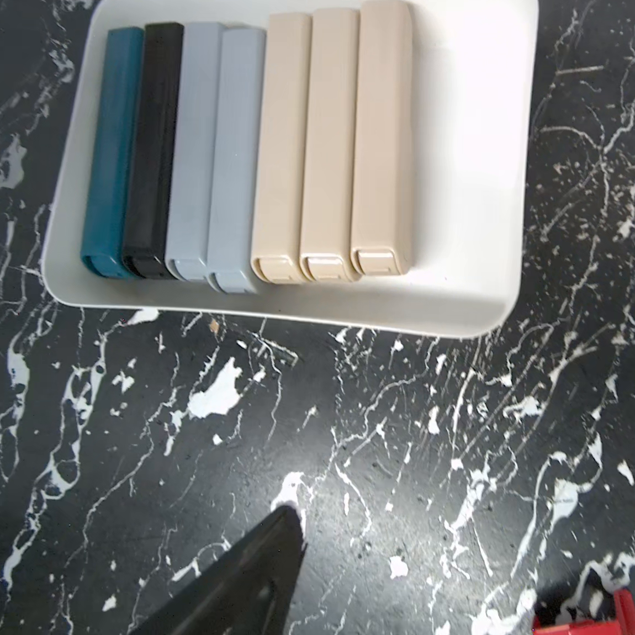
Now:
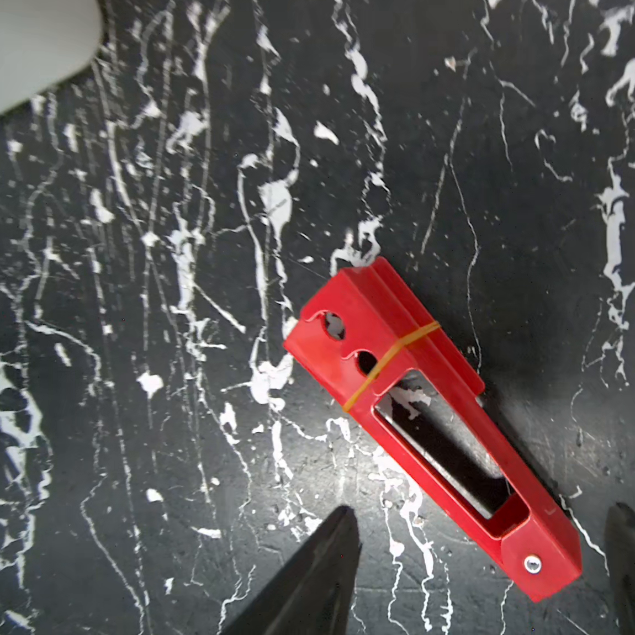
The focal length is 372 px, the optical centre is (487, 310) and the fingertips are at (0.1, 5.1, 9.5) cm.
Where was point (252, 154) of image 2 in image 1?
[563, 453]
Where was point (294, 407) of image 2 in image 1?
out of view
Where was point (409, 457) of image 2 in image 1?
out of view
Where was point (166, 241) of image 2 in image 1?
[467, 473]
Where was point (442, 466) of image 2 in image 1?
out of view
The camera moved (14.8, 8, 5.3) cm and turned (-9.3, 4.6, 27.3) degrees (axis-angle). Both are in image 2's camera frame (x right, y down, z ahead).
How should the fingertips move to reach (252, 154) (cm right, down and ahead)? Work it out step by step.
Match in image 1: (563, 453)
Lens distortion: small
With the camera's turn undone = (563, 453) rotated by (9.3, -4.6, -27.3) degrees = (571, 347)
Disparity in x = 571 - 252 = 319 px
Pixels from centre = 571 - 487 = 84 px
Depth = (focal length × move right - pixels from centre × move ahead) / disparity = (372 × 14.8 - 84 × 5.3) / 319 = (5505.6 - 445.2) / 319 = 5060.4 / 319 = 15.9 cm
Right of the camera ≈ -10.0 cm
Down from the camera ≈ -6.2 cm
Offset = (right, down, depth) - fingertips = (-10.0, -6.2, 15.9) - (0.1, 5.1, 9.5) = (-10.1, -11.3, 6.4) cm
Between the fingers? no
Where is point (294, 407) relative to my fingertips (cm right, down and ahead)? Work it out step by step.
Match in image 1: out of view, so can't triangulate
Depth by eye ≈ 16.9 cm
Right of the camera ≈ -8.8 cm
Down from the camera ≈ 4.1 cm
Offset = (right, down, depth) - fingertips = (-8.8, 4.1, 16.9) - (0.1, 5.1, 9.5) = (-8.9, -1.0, 7.4) cm
Between the fingers? no
